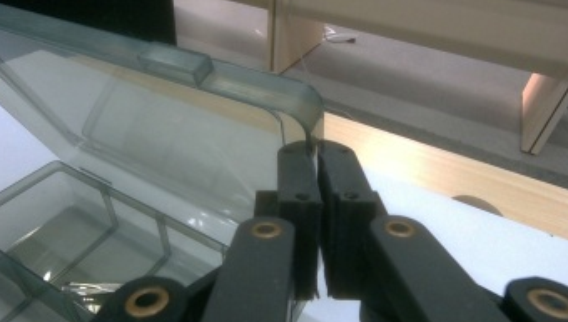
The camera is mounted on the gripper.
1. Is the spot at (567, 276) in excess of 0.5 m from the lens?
No.
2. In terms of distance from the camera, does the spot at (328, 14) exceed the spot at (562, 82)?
Yes.
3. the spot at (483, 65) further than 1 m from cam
Yes.
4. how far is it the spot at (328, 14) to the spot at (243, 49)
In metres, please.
Roughly 0.63 m in a straight line.
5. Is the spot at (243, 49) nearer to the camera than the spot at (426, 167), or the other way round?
The spot at (426, 167) is closer.
